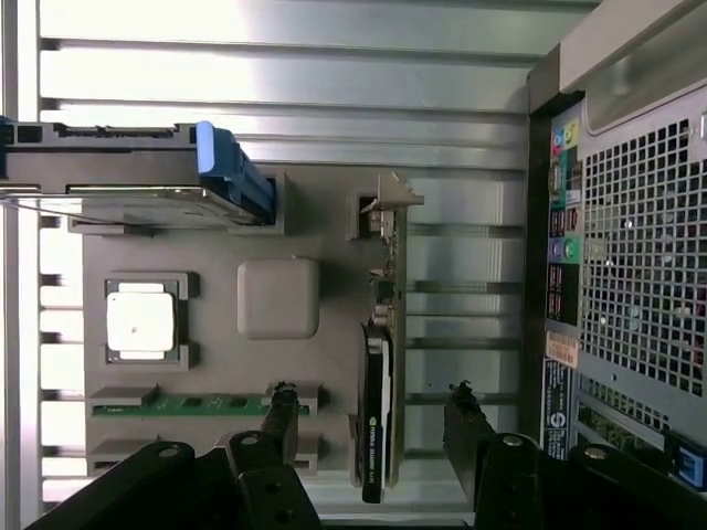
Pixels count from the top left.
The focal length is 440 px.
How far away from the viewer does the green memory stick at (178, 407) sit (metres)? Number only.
0.275
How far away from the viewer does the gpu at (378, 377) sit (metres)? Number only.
0.222
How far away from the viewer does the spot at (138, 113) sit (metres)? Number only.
0.296
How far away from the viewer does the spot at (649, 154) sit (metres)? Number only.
0.195
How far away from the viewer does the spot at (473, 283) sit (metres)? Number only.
0.306
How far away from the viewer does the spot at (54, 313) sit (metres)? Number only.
0.297
